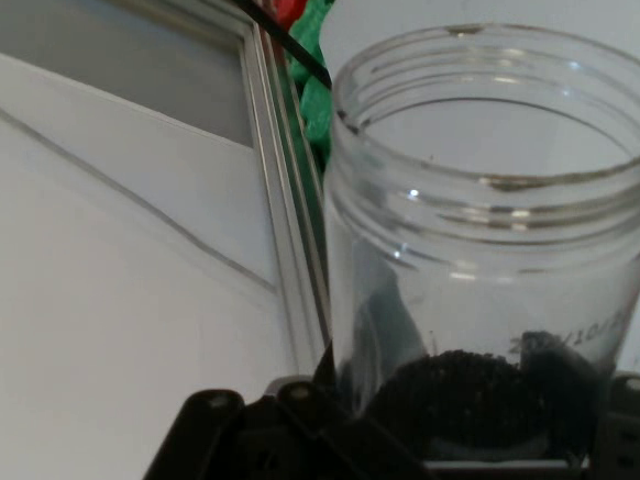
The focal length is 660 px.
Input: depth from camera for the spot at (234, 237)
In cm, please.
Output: 79.2
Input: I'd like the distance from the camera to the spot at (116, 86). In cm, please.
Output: 88.6
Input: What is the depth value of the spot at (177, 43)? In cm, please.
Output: 105.1
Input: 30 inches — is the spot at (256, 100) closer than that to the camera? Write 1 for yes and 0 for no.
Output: 0
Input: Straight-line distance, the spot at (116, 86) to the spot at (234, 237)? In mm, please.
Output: 279
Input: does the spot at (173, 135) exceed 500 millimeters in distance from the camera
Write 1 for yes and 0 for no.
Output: 1
